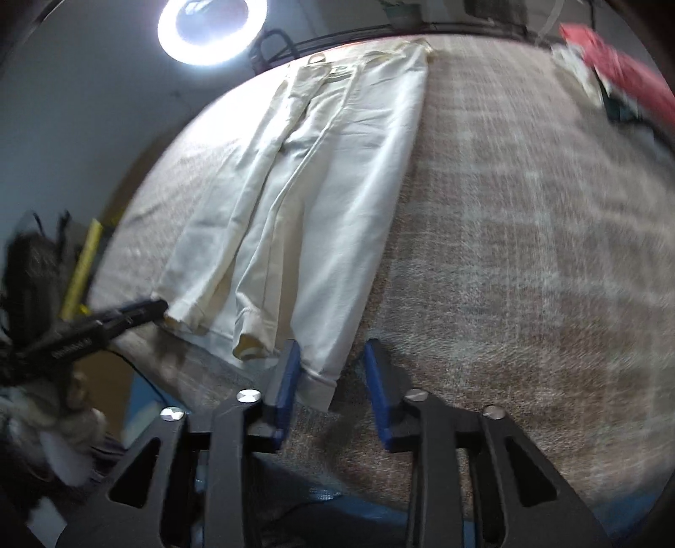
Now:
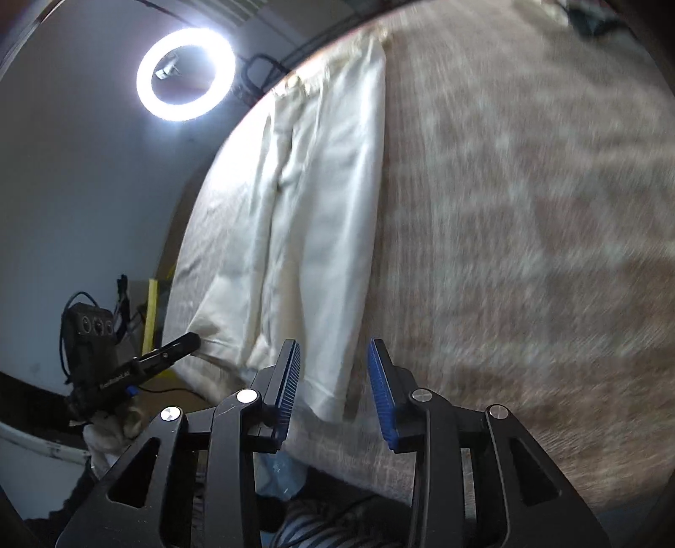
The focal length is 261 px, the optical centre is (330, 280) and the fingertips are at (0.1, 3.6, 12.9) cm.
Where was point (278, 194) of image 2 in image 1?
[281, 155]
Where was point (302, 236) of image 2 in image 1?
[309, 198]
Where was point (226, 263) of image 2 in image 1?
[195, 212]
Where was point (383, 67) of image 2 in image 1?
[426, 74]
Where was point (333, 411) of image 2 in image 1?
[318, 396]
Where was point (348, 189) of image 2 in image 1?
[369, 166]
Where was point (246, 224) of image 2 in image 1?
[231, 175]
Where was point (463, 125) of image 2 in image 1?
[498, 149]
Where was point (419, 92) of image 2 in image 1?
[457, 107]
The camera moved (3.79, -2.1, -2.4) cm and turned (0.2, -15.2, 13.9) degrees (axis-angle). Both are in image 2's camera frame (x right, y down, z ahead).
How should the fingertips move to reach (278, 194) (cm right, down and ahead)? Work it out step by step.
Same point in image 1: (281, 155)
Lens distortion: too large to triangulate
Depth ≈ 24.0 cm
Right of the camera ≈ -5.1 cm
Down from the camera ≈ -8.3 cm
Offset = (right, down, depth) - fingertips = (-5.1, -8.3, 24.0) - (0.1, 3.6, 12.9) = (-5.2, -11.9, 11.1) cm
Would closing now pinch that exact spot? no
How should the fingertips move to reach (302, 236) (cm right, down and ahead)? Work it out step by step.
Same point in image 1: (309, 198)
Lens distortion: small
Without the rotation = (309, 198) rotated by (-0.2, 15.2, -13.9) degrees = (359, 198)
Shift in x = 359 - 302 = 57 px
Pixels from centre = 359 - 330 = 29 px
Depth = (focal length · move right - pixels from centre · move ahead) / shift = (261 · 3.79 - 29 · (-2.4)) / 57 = (989.19 - (-69.6)) / 57 = 1058.79 / 57 = 18.6 cm
Right of the camera = (x - centre x) · depth / focal length = (302 - 330) · 18.6 / 261 = -2.0 cm
Down from the camera = (y - centre y) · depth / focal length = (236 - 280) · 18.6 / 261 = -3.1 cm
Offset = (right, down, depth) - fingertips = (-2.0, -3.1, 18.6) - (0.1, 3.6, 12.9) = (-2.1, -6.7, 5.7) cm
Would closing now pinch that exact spot? no
